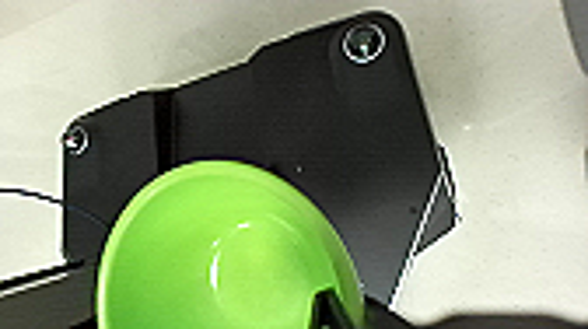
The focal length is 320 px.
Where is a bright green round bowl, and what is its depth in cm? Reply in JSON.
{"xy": [225, 253], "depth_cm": 17.3}
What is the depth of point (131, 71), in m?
0.921
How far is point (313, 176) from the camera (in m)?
0.429
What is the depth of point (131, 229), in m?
0.150
